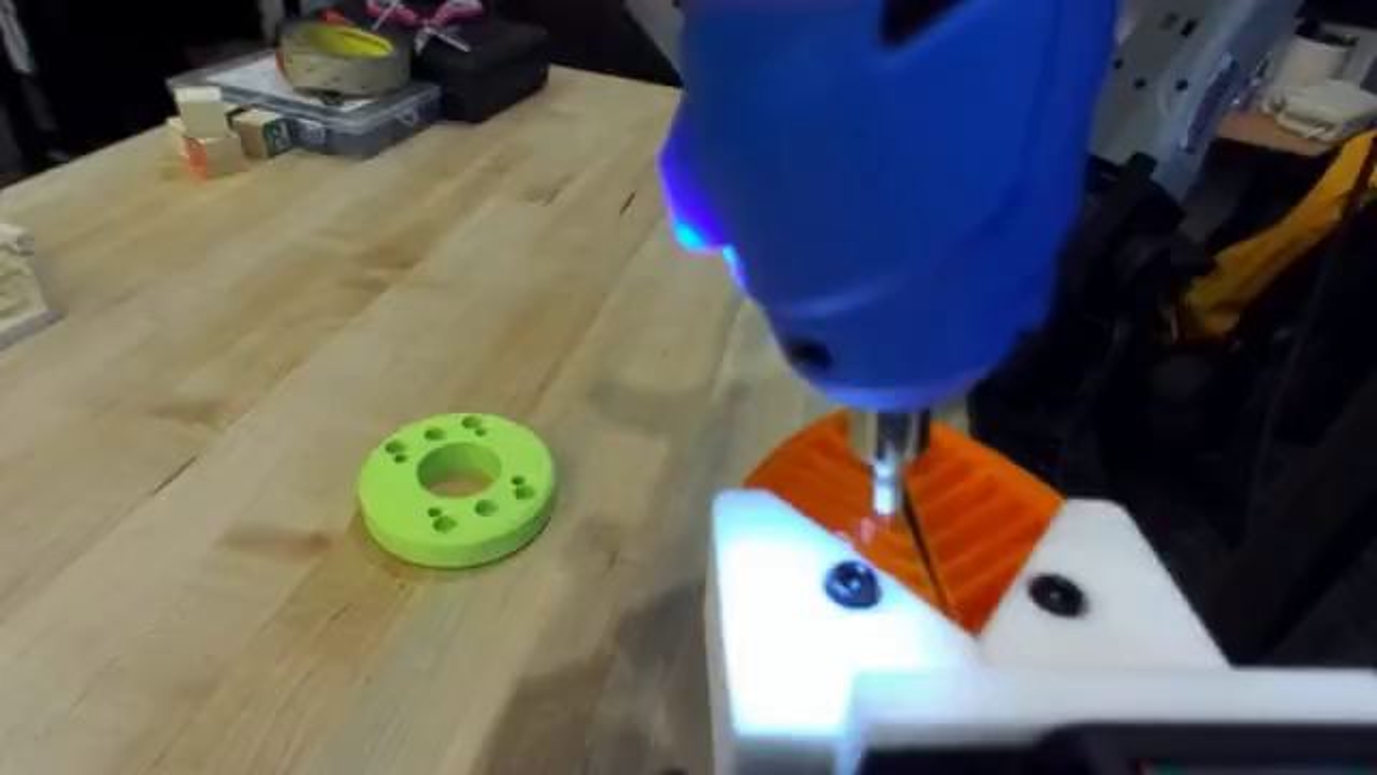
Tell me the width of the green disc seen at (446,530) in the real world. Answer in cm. 8.4
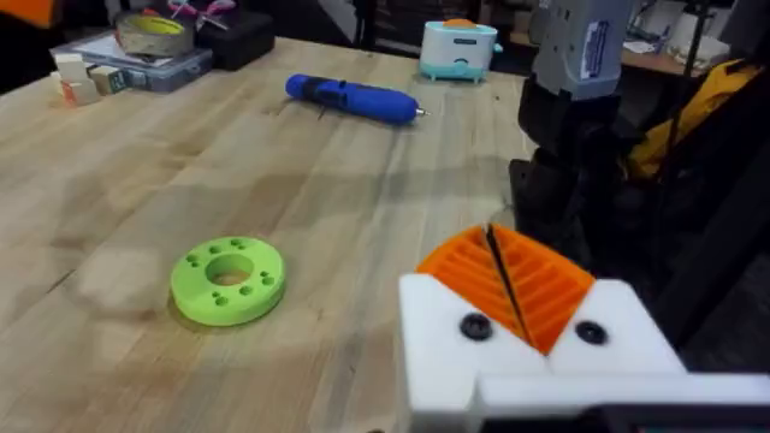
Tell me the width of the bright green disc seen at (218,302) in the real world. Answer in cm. 8.5
